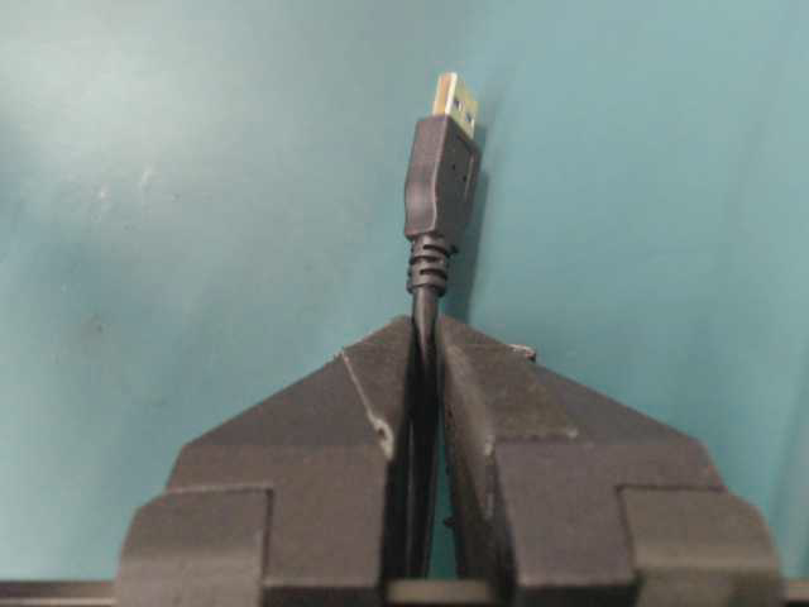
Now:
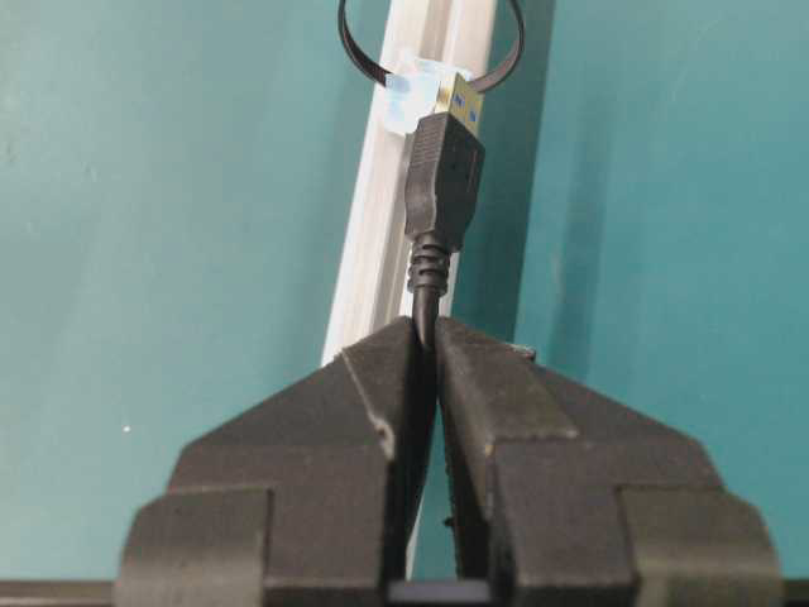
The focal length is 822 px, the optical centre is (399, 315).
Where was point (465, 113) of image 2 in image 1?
moved
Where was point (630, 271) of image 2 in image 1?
out of view
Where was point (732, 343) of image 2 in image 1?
out of view
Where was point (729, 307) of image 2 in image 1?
out of view
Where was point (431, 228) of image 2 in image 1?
moved
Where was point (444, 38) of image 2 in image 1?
out of view
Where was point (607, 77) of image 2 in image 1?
out of view
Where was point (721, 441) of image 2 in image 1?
out of view
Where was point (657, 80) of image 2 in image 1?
out of view
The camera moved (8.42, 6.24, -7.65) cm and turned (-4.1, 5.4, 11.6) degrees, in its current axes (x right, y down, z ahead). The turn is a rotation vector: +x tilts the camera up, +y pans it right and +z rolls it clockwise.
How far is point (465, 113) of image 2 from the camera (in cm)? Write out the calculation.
Match in image 1: it moved, so can't triangulate
Estimated depth ≈ 17.0 cm
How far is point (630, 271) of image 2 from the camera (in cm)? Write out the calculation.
Match in image 1: out of view, so can't triangulate
Estimated depth ≈ 24.0 cm
